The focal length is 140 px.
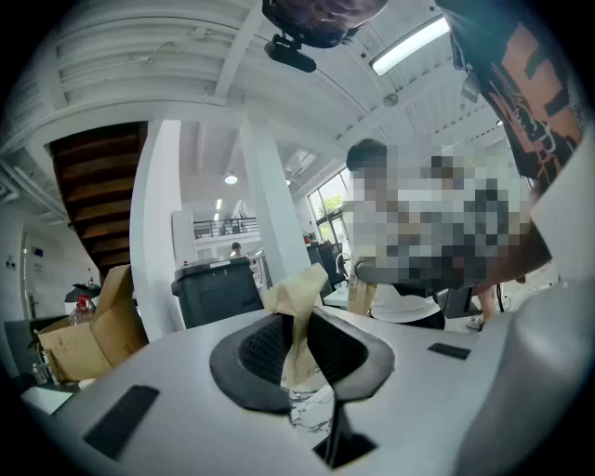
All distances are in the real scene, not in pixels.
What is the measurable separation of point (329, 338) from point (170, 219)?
82.51 inches

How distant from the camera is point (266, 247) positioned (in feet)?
3.242

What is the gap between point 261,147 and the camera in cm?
98.2

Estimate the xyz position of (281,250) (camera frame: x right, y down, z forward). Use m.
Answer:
(-0.101, 0.081, 0.842)

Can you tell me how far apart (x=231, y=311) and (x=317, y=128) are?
2.348 metres

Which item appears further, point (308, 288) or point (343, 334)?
point (308, 288)

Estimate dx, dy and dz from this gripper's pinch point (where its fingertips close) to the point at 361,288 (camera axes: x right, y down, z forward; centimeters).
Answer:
(7.4, 1.3, 5.8)

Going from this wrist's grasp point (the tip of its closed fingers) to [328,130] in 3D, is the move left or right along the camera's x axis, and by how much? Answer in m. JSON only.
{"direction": "right", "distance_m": 0.453}

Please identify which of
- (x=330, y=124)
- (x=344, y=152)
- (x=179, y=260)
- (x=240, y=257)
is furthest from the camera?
(x=344, y=152)

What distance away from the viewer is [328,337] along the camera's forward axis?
0.076 m

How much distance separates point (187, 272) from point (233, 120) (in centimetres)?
141.8

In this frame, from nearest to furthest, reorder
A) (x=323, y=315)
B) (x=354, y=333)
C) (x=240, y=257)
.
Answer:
(x=354, y=333) < (x=323, y=315) < (x=240, y=257)

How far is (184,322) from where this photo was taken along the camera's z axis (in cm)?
67.8

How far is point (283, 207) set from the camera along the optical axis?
932 millimetres

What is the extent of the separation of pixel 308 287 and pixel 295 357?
0.207ft

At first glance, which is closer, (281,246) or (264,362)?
(264,362)

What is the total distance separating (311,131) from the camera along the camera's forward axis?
1708mm

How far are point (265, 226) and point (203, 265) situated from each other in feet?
1.534

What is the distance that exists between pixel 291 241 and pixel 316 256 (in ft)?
2.009

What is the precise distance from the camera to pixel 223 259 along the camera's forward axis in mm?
825

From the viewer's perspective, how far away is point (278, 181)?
0.973 meters

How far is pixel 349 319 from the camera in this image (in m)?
0.074

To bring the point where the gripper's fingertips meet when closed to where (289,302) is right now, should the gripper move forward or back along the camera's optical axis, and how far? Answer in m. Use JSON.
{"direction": "back", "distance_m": 0.022}

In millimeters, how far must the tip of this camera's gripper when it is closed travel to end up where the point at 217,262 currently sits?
851

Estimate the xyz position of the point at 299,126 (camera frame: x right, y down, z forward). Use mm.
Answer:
(24, -1466, 1583)

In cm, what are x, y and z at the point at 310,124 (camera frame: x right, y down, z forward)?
(16.4, -154.4, 160.8)

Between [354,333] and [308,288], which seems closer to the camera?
[354,333]
